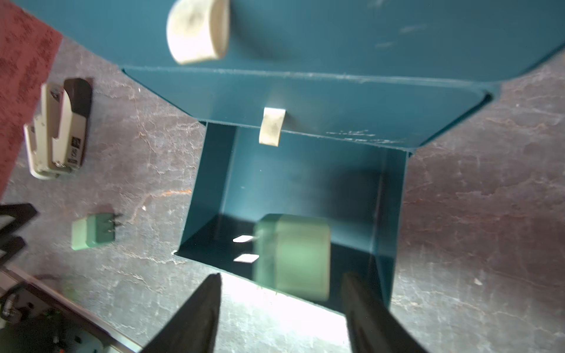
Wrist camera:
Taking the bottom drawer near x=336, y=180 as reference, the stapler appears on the left side in the photo.
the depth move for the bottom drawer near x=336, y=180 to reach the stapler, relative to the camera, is farther
